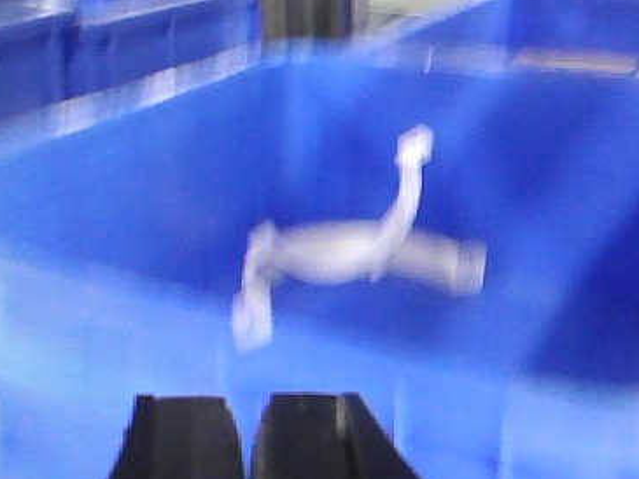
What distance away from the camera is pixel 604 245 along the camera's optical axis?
595mm

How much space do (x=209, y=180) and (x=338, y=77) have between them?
133mm

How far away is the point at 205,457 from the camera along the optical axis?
0.101 meters

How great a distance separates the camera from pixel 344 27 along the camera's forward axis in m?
0.931

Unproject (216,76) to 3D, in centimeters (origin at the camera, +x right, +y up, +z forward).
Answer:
(-7.0, 11.0, 57.3)

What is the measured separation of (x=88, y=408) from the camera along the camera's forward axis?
0.273 m

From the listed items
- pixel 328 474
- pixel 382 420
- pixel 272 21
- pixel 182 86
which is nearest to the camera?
pixel 328 474

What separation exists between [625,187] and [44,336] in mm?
424

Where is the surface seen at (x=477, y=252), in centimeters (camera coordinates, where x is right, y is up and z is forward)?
(11.2, -0.9, 63.5)

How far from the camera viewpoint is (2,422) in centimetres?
29.7

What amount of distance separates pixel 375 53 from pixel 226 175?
141 mm

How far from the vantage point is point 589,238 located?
0.598 m

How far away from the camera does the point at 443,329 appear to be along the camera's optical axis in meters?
0.575

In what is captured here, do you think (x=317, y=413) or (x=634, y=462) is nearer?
(x=317, y=413)

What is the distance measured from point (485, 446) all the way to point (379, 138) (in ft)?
1.453

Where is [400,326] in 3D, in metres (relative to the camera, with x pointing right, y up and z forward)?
(0.053, -0.058, 0.580)

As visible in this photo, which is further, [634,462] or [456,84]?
[456,84]

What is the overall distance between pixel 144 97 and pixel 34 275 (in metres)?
0.252

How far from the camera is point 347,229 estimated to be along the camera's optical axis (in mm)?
682

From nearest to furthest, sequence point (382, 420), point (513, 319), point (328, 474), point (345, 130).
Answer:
1. point (328, 474)
2. point (382, 420)
3. point (513, 319)
4. point (345, 130)

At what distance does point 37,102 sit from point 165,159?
0.813ft

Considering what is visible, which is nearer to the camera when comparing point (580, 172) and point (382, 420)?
point (382, 420)

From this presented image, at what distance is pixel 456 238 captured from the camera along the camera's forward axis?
25.23 inches
